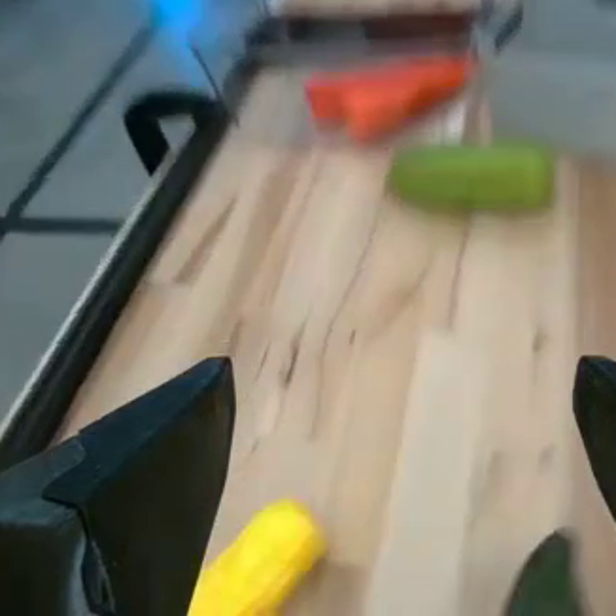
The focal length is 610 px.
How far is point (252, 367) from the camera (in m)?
0.406
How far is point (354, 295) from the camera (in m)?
0.429
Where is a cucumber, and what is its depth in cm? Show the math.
Position in the image: (448, 178)
Opposite edges: (388, 177), (552, 177)
Size in the image = 552 - 388 = 164 px
Real size ≈ 11.9 cm
Depth = focal length * real size / size in the image = 610 * 11.9 / 164 = 44.3 cm
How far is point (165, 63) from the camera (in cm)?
250.2
